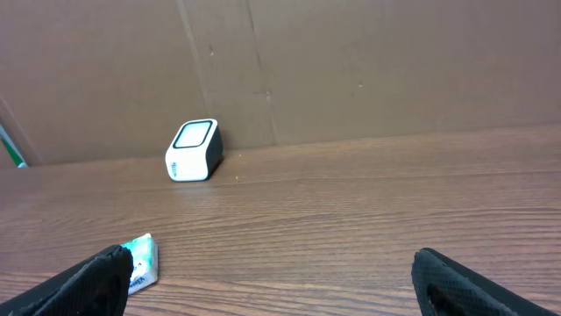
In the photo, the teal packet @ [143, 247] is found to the left of the gripper.
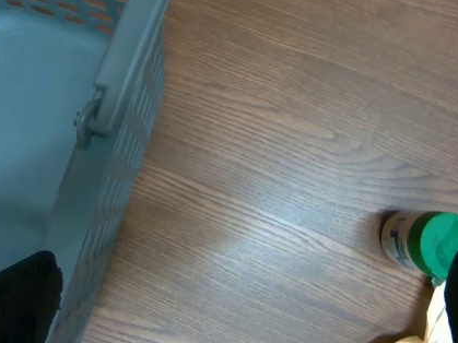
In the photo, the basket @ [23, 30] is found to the left of the gripper.
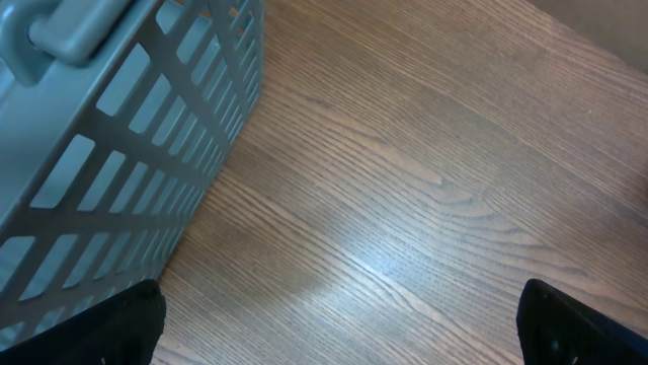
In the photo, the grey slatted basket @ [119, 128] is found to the left of the gripper.
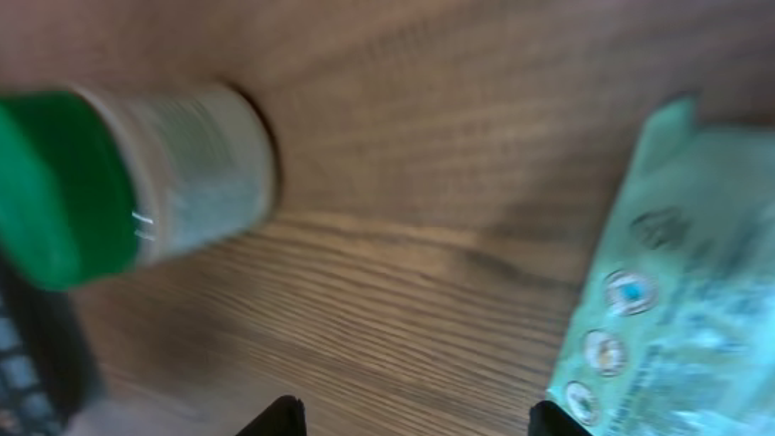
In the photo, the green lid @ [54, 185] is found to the left of the gripper.
